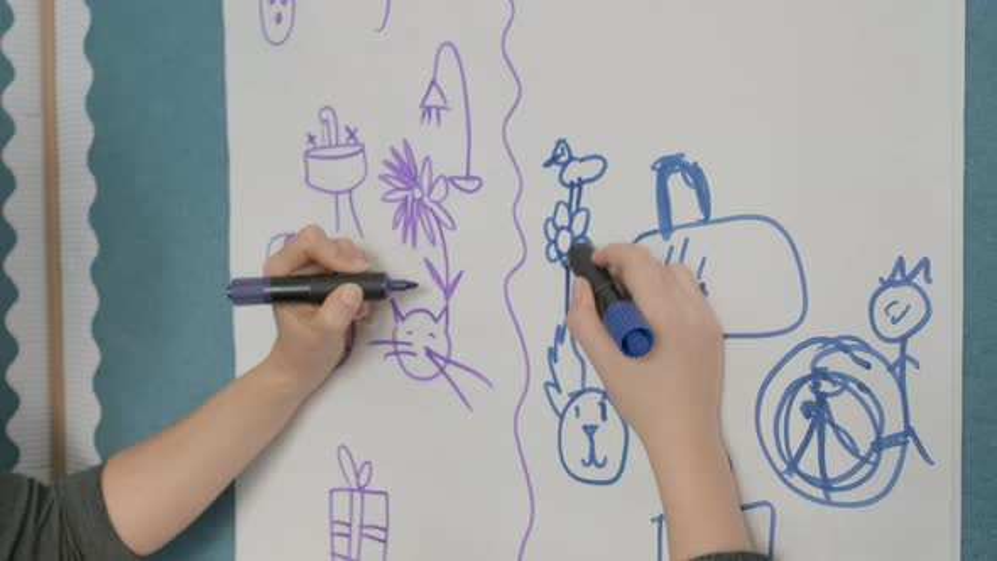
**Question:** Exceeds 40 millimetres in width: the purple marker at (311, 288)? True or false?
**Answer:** False.

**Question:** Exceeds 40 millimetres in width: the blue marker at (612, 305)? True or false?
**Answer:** False.

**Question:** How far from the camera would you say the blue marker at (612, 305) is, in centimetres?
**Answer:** 80.5 centimetres.

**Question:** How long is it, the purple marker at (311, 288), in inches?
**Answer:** 5.4 inches.

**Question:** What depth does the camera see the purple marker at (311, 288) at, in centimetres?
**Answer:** 91.1 centimetres.

